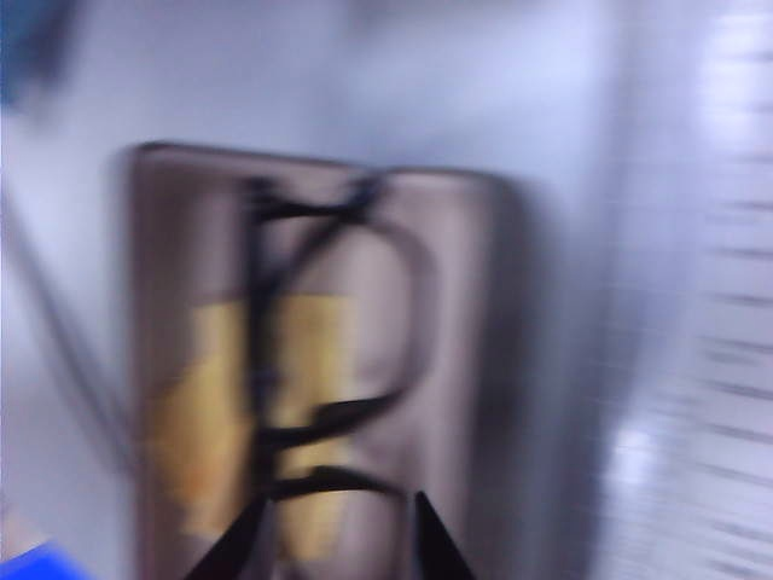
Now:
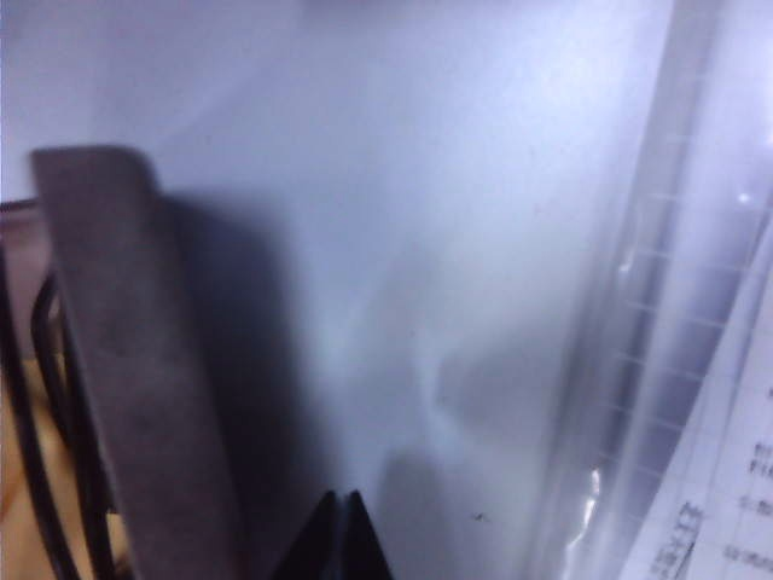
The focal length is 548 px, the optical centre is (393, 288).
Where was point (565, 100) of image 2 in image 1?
[546, 97]
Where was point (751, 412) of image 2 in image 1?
[706, 316]
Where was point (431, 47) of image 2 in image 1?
[444, 68]
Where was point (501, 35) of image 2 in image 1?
[495, 55]
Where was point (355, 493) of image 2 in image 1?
on the gripper
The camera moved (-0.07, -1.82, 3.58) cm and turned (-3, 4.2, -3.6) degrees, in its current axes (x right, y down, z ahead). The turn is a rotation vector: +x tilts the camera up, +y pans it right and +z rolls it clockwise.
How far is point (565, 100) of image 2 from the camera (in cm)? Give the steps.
Same point in image 1: (546, 97)
Lens distortion: small
With the camera's turn undone = (546, 97) rotated by (3, -4.2, 3.6) degrees = (519, 77)
Shift in x = 519 - 565 = -46 px
Pixels from centre = 519 - 393 = 126 px
Depth = (focal length × move right - pixels from centre × move ahead) / shift = (548 × (-0.07) - 126 × 3.58) / (-46) = (-38.36 - 451.08) / (-46) = -489.44 / (-46) = 10.6 cm
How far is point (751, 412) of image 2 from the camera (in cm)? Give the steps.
Same point in image 1: (706, 316)
Lens distortion: small
With the camera's turn undone = (706, 316) rotated by (3, -4.2, 3.6) degrees = (653, 304)
Shift in y = 304 - 412 = -108 px
Pixels from centre = 304 - 288 = 16 px
Depth = (focal length × move down - pixels from centre × move ahead) / shift = (548 × (-1.82) - 16 × 3.58) / (-108) = (-997.36 - 57.28) / (-108) = -1054.64 / (-108) = 9.8 cm
